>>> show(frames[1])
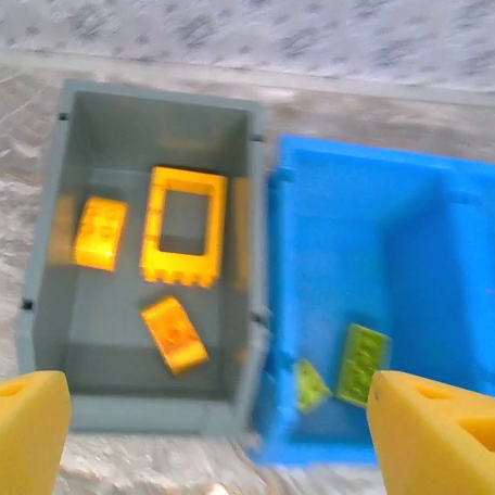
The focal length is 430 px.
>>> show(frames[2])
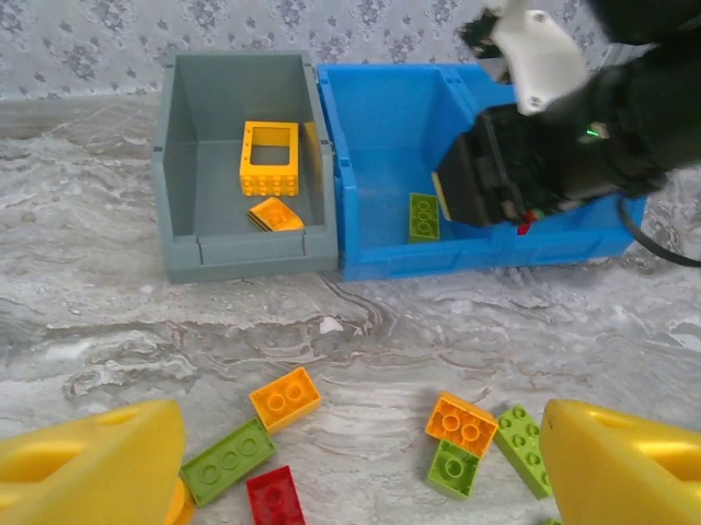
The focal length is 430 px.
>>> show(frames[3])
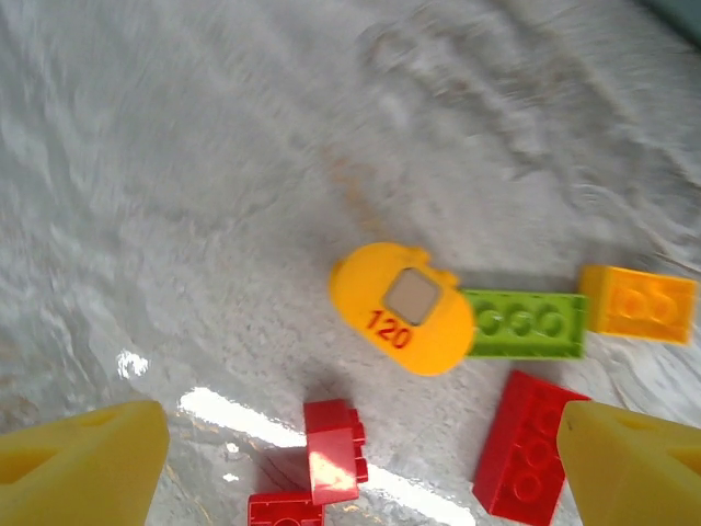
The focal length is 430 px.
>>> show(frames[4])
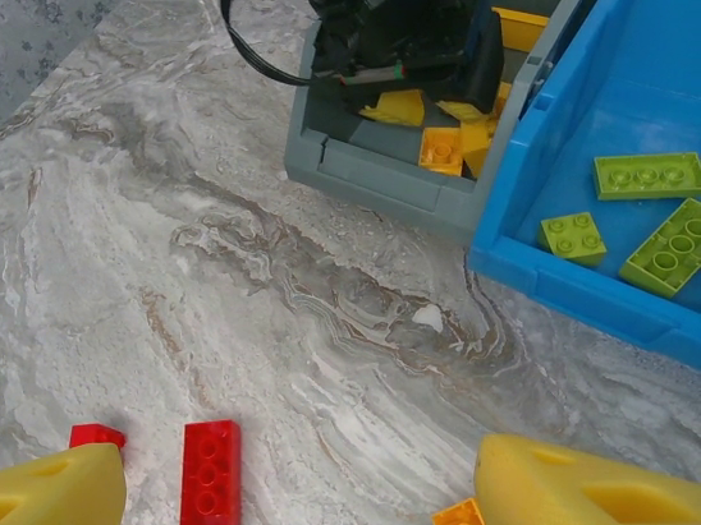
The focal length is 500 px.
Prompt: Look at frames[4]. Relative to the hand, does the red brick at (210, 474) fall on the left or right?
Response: Left.

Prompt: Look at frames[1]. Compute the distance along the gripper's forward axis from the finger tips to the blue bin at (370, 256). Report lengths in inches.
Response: Approximately 12.1 inches.

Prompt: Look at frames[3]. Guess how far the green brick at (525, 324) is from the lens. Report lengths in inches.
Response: Approximately 8.0 inches.

